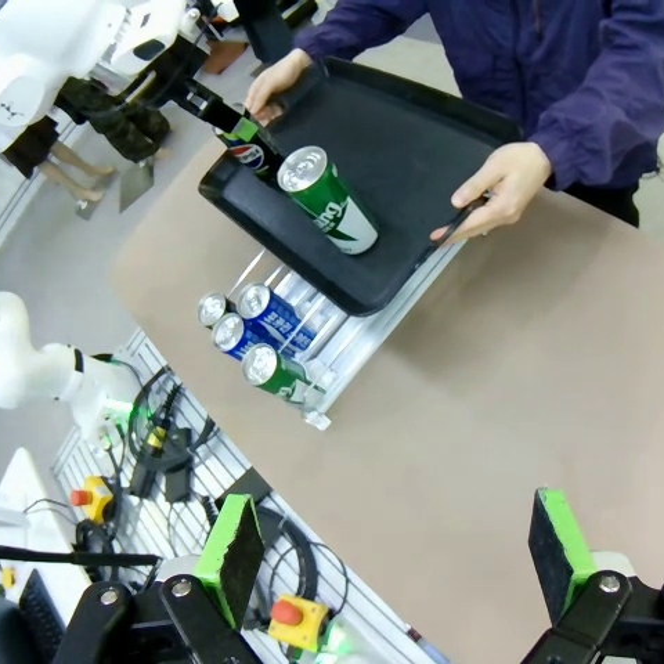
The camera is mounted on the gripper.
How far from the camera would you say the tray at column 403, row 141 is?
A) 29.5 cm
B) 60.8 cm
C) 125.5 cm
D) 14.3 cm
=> B
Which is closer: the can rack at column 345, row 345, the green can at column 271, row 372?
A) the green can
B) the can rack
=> A
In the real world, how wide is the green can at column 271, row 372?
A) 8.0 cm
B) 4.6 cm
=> B
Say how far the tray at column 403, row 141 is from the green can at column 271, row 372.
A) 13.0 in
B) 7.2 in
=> A
